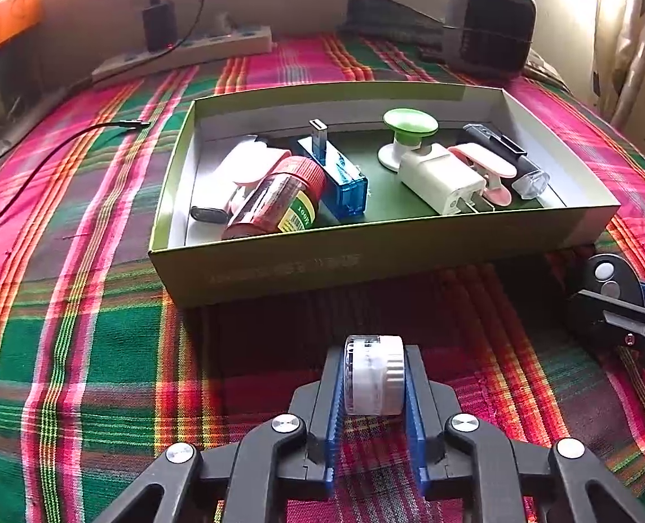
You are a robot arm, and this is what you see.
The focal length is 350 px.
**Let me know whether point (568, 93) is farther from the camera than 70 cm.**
No.

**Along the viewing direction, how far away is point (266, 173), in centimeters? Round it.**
16 cm.

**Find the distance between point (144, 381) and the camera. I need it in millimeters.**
123 mm.

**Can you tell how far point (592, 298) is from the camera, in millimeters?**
118 mm.

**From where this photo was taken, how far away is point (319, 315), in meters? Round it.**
0.14 m.

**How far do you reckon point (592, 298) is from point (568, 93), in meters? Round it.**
0.47 m.

